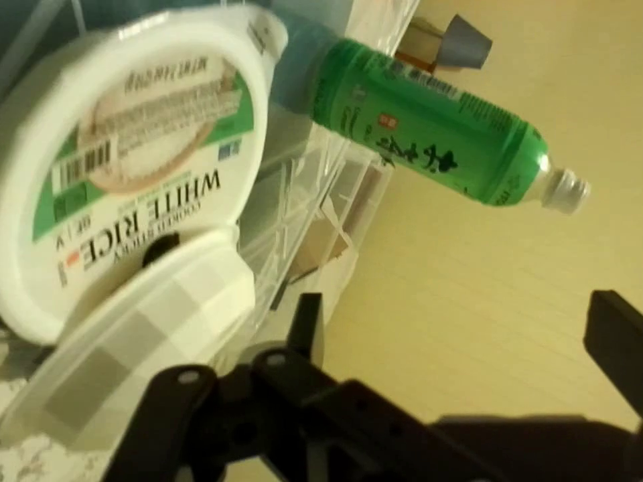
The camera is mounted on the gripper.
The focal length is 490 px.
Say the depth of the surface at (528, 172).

~0.32 metres.

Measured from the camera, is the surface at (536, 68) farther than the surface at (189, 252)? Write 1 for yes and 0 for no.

1

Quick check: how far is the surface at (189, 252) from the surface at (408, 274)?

~1.71 metres.

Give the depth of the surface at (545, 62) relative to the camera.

~1.95 metres.

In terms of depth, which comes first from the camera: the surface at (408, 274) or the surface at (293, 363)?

The surface at (293, 363).

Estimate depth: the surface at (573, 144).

~1.87 metres.

